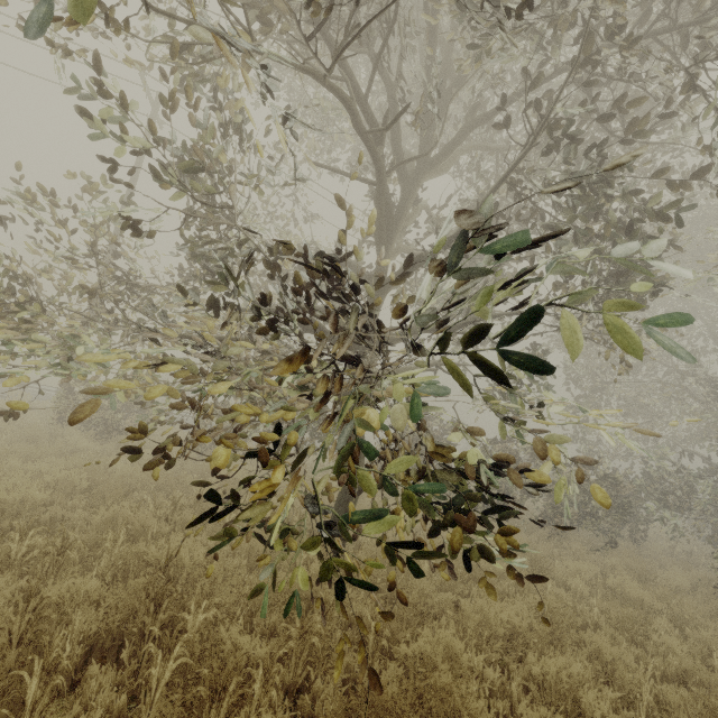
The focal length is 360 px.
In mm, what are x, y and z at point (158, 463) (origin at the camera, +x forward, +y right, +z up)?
(3092, -1725, -903)

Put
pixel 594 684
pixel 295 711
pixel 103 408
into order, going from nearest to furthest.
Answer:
1. pixel 295 711
2. pixel 594 684
3. pixel 103 408

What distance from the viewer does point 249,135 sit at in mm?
4359

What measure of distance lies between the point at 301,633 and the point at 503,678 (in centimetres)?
241

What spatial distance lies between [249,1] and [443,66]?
19.1 feet

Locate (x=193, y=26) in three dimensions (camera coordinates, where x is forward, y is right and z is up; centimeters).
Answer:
(260, -120, 241)

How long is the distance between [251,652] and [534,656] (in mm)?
3650

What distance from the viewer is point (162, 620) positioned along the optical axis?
3.33 meters

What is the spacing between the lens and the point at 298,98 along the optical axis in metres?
10.6

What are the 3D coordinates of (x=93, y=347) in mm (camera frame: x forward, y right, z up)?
(4441, -3282, 146)

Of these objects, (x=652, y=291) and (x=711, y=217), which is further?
(x=711, y=217)

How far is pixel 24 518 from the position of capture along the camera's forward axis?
5020 millimetres

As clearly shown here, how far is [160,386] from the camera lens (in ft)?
8.21

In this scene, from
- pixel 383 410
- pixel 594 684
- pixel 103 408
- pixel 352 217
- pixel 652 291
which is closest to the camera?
pixel 383 410

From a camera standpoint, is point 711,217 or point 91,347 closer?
point 91,347

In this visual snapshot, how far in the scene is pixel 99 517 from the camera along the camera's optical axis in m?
5.09

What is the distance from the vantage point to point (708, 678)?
4.76 m

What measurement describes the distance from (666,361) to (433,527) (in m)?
18.2

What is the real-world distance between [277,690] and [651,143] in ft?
29.8

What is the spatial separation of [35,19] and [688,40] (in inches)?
273

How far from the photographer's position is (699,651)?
18.5 ft

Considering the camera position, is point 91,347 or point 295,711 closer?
point 295,711

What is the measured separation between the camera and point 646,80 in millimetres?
4160
